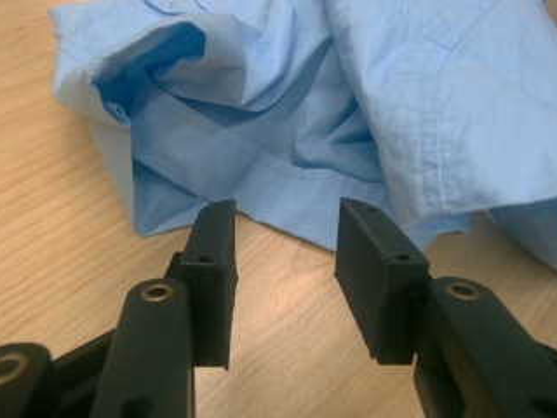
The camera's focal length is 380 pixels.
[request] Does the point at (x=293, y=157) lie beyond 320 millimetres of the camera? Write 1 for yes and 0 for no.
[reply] 0
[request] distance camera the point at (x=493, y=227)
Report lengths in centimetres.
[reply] About 18.2 centimetres.
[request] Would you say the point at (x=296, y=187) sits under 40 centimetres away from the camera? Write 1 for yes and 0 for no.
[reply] 1
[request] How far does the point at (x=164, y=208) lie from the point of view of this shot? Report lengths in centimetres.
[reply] About 17.4 centimetres.
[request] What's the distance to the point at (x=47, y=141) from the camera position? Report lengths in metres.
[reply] About 0.202 metres.
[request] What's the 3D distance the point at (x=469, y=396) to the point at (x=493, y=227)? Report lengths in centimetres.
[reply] About 14.6 centimetres.
